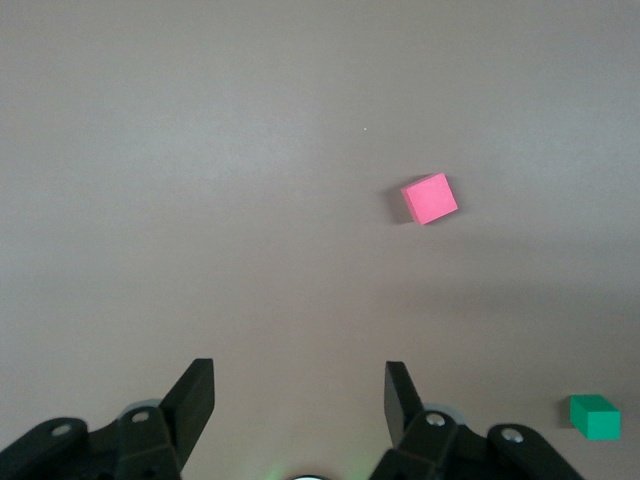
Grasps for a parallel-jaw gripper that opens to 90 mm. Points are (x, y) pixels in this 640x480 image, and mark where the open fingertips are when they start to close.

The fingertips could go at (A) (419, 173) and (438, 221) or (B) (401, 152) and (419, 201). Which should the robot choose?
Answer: A

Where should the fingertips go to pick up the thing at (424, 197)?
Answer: [[402, 209], [452, 187]]

